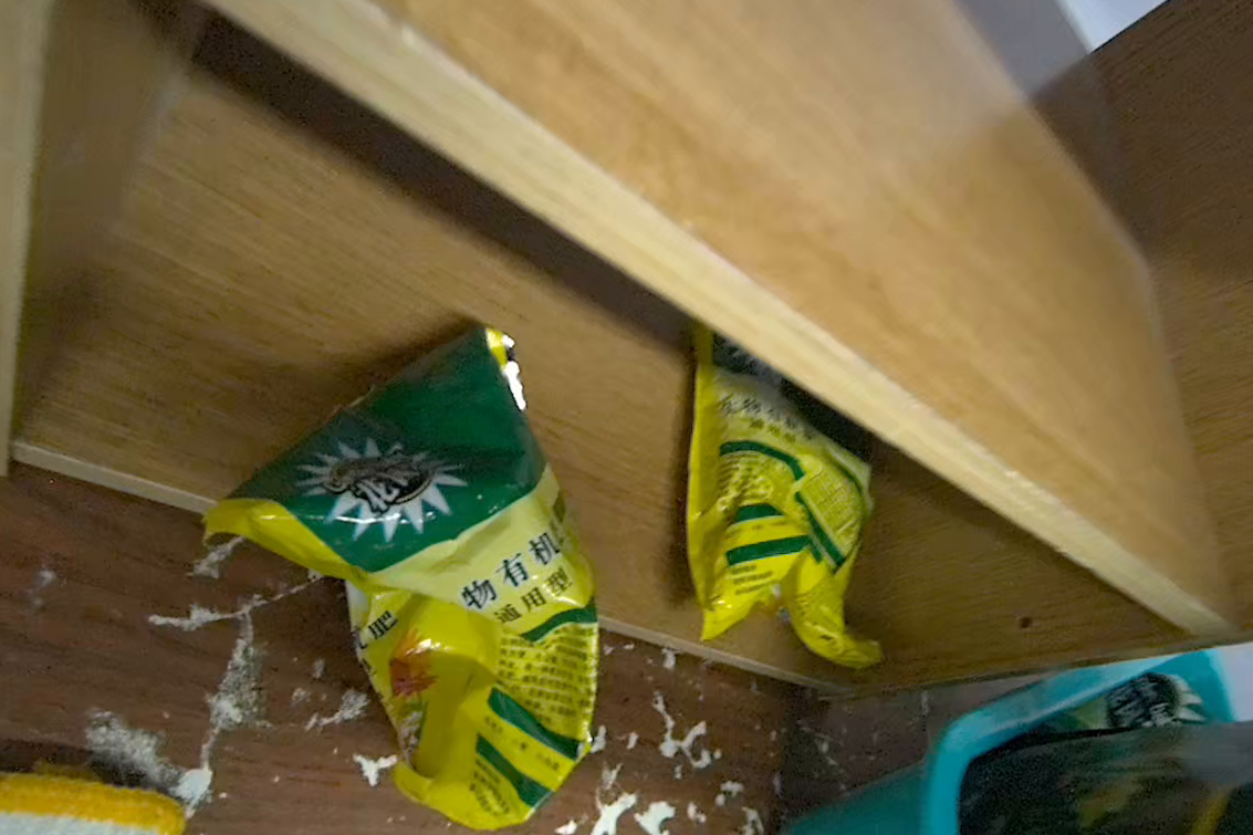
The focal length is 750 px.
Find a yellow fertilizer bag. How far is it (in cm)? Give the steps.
Position in the image: (417, 503)
Edges: (340, 411), (589, 743)
Apparent size = sqrt((589 - 340)^2 + (743 - 411)^2) = 415 px
Actual size ≈ 9.8 cm
Distance = focal length * actual size / apparent size = 750 * 9.8 / 415 = 17.7 cm
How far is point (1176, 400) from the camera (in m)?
0.264
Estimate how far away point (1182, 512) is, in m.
0.230
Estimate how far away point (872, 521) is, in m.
0.345
